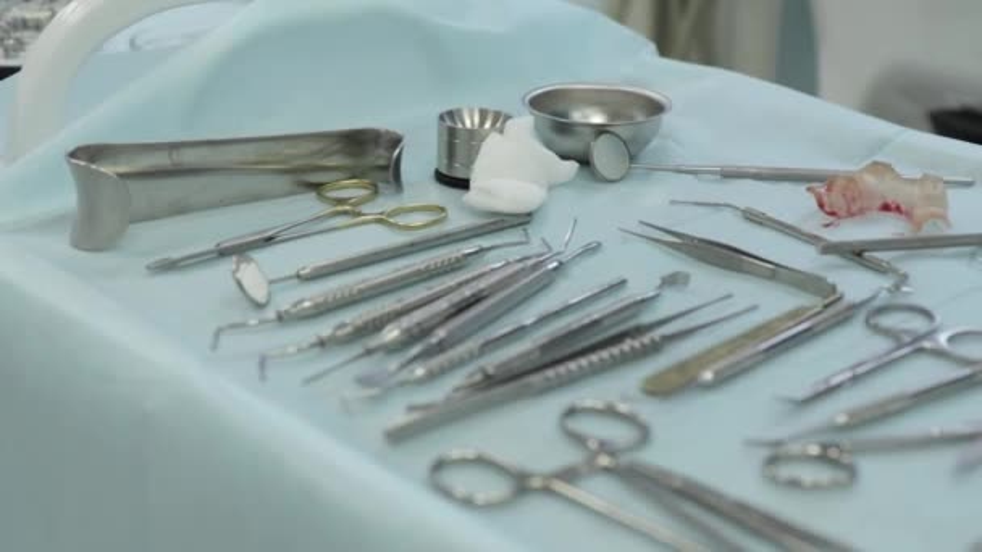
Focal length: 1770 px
If you measured straight from the curved scissors located at (341, 209) to the stainless steel instrument located at (619, 165) with a ruler, what would you get? Measure in cm. Roughly is fine.
Answer: 12 cm
What's the physical length of the stainless steel instrument located at (619, 165)? Measure in cm. Roughly is fine.
Answer: 16 cm
Compare the depth of the tweezers located at (738, 260) and the stainless steel bowl located at (595, 117); which is closer to the camera?
Answer: the tweezers
length the stainless steel bowl located at (595, 117) please
Measure in cm. Roughly is fine.
Answer: 6 cm
Camera distance of the stainless steel instrument located at (619, 165)? Measure in cm. Roughly is fine.
Answer: 75 cm
